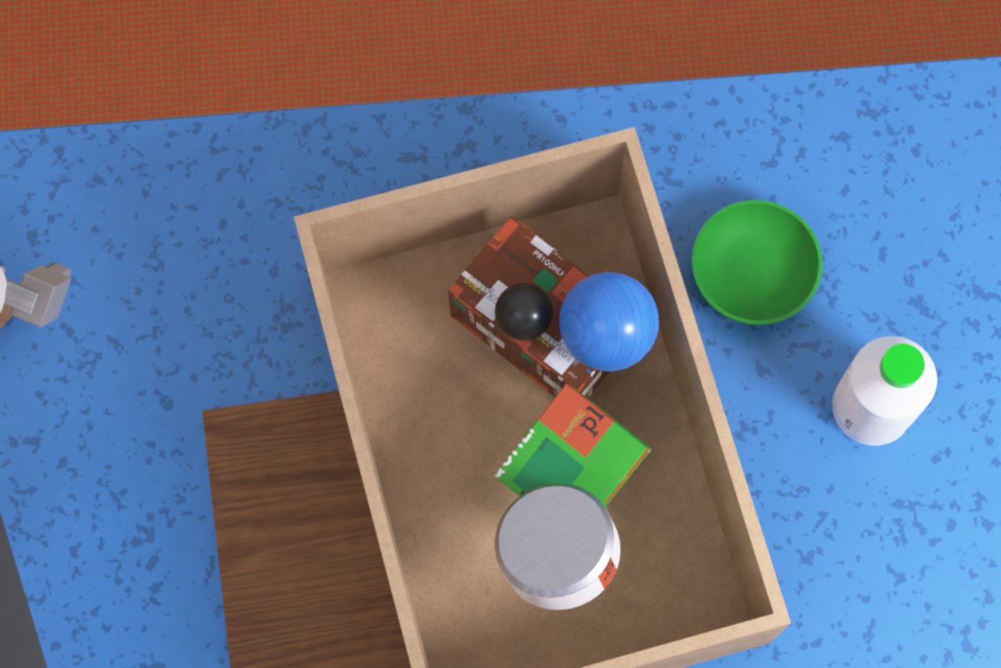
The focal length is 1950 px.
the can located at (557, 546) observed depth (m): 1.4
the bottle located at (884, 390) depth (from camera) (m): 1.4
nearest pick (point (250, 65), the box located at (574, 450)): box located at (574, 450)
range to the ball located at (523, 311) (m): 1.4
depth at point (466, 481) (m): 1.5
point (752, 591) depth value (m): 1.4
point (467, 371) z-depth (m): 1.5
point (136, 162) camera range (m): 1.6
